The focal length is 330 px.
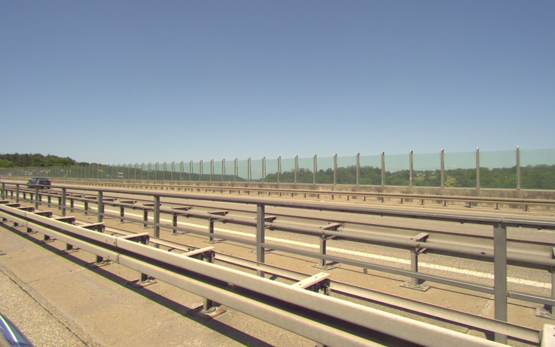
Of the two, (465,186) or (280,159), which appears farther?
(280,159)

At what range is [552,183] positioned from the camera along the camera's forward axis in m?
18.3

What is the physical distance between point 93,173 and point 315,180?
48039mm

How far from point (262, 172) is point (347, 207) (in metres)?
12.8

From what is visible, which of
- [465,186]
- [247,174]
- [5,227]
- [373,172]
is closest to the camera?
[5,227]

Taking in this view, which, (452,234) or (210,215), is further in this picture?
(452,234)

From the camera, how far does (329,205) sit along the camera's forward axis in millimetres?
21944

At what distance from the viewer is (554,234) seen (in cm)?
1012

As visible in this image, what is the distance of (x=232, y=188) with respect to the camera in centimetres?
3462

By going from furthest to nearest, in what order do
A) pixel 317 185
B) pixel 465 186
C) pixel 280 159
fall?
pixel 280 159
pixel 317 185
pixel 465 186

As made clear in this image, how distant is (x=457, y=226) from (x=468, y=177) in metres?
11.0

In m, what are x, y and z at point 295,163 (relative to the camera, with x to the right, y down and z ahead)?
(1.59, -0.90, 29.40)

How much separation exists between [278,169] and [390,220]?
1808 cm

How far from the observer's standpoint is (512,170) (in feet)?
63.7

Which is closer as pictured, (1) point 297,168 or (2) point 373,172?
(1) point 297,168

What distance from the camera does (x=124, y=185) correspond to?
5075cm

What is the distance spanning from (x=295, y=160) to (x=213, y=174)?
39.2 ft

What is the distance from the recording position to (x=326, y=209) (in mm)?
18583

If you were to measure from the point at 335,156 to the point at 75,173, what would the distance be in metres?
59.8

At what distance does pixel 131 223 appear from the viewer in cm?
959

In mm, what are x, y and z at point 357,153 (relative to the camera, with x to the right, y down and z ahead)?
(6145, -1465, 25469)

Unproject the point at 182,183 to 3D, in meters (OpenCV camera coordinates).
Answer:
(-11.78, 1.26, 40.48)

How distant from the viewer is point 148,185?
45775 mm
